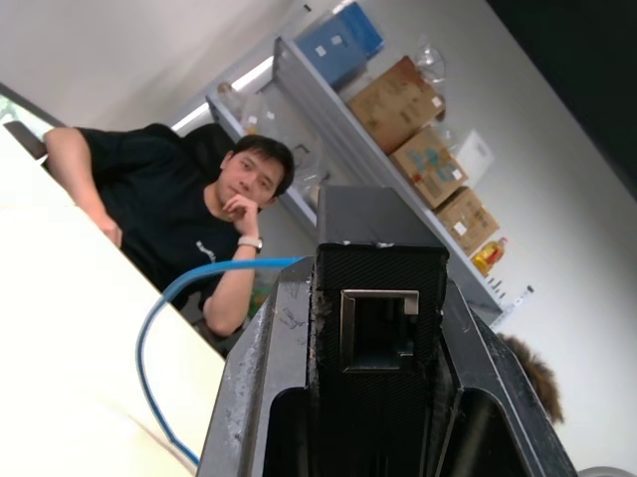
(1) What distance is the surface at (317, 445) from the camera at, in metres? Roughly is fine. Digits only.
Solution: 0.07
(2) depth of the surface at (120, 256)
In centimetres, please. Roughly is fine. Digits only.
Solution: 61
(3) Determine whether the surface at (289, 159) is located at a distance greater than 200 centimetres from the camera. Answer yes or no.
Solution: no
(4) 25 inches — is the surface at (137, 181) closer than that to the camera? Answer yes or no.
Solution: no
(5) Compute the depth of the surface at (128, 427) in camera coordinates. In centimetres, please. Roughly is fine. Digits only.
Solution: 32
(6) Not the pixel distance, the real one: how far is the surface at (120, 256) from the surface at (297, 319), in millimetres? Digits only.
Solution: 617
